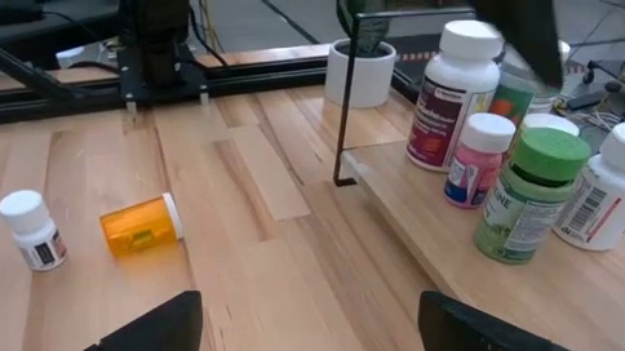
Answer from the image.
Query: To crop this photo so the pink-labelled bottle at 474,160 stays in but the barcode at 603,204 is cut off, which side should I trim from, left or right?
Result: right
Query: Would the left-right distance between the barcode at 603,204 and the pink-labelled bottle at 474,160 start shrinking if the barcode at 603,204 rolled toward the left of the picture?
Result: yes
